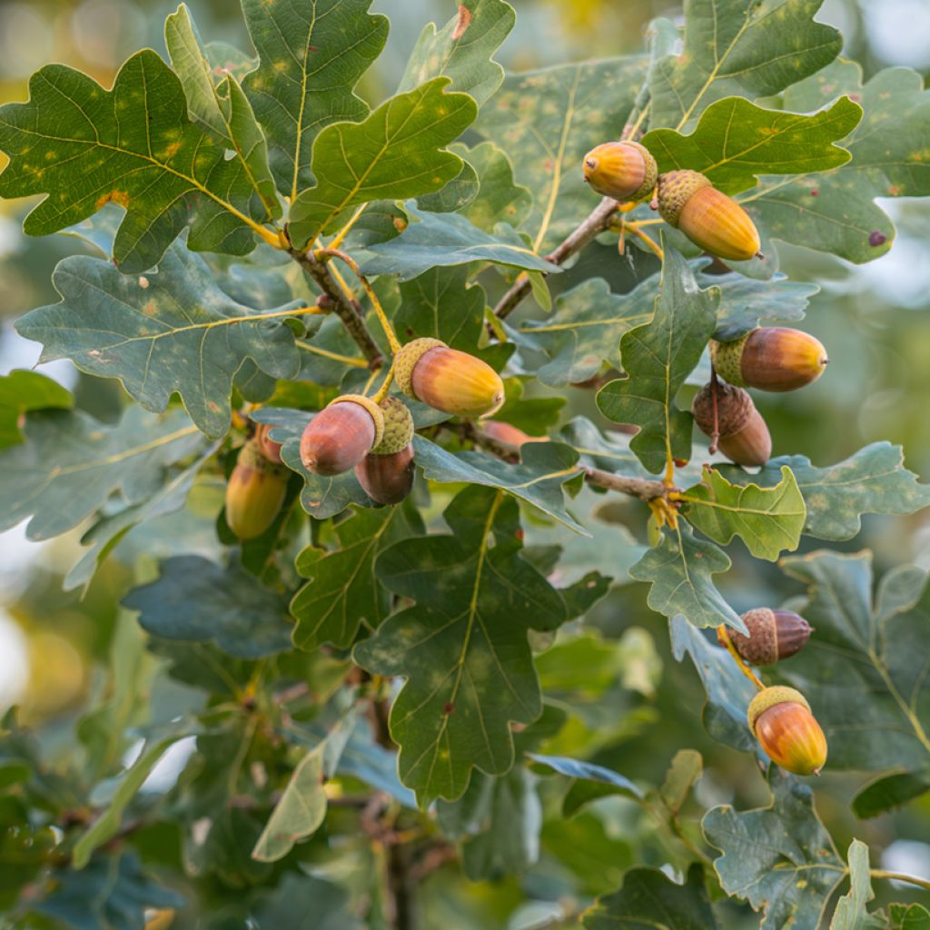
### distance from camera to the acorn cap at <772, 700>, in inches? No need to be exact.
16

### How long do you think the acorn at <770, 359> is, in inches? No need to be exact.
1

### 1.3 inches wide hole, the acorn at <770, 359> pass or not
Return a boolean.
true

